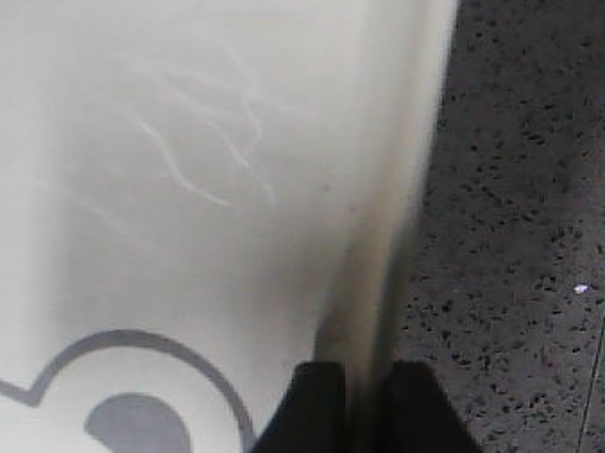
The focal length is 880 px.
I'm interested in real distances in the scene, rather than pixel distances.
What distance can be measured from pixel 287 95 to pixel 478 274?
0.16 m

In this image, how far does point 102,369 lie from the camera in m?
0.14

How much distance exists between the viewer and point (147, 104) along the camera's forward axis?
5.32 inches

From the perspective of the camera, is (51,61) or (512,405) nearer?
(51,61)

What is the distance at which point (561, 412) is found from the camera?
0.28m

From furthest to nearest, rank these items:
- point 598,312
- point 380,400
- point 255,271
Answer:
point 598,312
point 255,271
point 380,400

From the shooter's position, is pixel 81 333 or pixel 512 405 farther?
pixel 512 405

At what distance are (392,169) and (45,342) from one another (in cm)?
5.9

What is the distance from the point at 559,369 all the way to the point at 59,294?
0.610 ft

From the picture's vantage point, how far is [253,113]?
13.5 cm

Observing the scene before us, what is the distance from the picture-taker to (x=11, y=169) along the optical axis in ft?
0.45

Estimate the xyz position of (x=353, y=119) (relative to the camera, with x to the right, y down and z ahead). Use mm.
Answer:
(8, -17, 135)

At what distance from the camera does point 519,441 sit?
0.911 feet

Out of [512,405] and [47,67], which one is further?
[512,405]

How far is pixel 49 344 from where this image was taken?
0.14 m

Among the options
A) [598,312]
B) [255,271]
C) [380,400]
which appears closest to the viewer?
[380,400]

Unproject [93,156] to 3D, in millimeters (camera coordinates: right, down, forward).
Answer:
(-31, -11, 136)

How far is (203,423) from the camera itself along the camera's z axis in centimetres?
13.5

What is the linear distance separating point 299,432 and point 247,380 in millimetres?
39

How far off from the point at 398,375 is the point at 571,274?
7.20 inches

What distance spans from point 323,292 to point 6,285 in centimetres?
4.8

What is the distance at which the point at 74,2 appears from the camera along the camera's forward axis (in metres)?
0.14

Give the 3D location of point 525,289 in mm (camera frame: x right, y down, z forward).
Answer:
(71, 20, 280)
